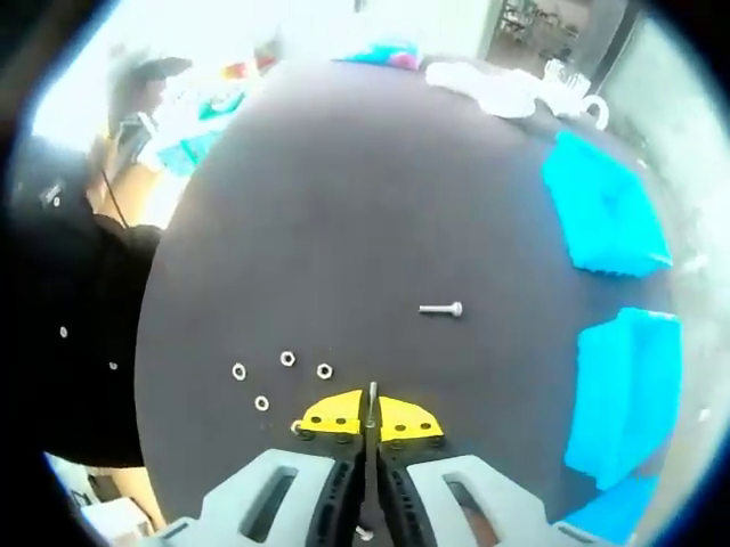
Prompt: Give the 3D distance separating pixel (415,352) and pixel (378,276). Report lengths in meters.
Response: 0.05

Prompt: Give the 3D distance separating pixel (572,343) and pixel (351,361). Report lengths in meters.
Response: 0.16

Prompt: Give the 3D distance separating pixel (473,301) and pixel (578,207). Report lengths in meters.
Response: 0.12

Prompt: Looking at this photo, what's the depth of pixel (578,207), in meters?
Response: 0.14

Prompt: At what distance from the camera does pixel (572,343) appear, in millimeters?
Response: 129

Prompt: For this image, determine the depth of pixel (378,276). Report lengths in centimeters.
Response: 14

